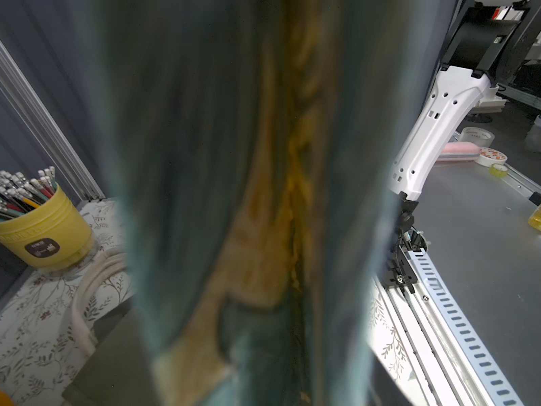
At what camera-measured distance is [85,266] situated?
511mm

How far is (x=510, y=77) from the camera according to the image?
0.908ft

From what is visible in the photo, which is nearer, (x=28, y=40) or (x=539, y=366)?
(x=539, y=366)

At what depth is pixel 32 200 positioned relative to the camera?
1.342 feet

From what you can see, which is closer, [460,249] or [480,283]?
[480,283]

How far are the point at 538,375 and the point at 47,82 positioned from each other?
41.47 inches

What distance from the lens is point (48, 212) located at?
43.1 cm

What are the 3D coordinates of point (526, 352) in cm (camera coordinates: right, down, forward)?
(40.9, 22.3, 32.7)

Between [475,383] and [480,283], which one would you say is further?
[480,283]

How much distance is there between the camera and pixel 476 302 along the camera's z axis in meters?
0.389

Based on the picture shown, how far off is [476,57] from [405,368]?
0.433m

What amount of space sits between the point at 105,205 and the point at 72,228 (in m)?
0.200

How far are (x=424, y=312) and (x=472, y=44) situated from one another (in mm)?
399

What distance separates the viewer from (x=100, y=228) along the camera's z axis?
23.56 inches

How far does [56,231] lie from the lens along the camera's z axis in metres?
0.448

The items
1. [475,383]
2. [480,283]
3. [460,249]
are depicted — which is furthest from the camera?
[460,249]

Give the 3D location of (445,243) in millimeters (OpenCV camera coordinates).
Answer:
(400, 85, 486)

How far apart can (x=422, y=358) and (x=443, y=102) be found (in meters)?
0.371

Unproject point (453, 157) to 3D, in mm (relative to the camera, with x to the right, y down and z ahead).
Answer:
(590, -139, 683)

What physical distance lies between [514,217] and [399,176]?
0.421 meters

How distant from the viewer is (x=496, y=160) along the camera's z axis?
653 mm

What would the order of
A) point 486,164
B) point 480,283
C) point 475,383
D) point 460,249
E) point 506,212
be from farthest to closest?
point 486,164
point 506,212
point 460,249
point 480,283
point 475,383

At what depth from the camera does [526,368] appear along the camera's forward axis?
314 millimetres
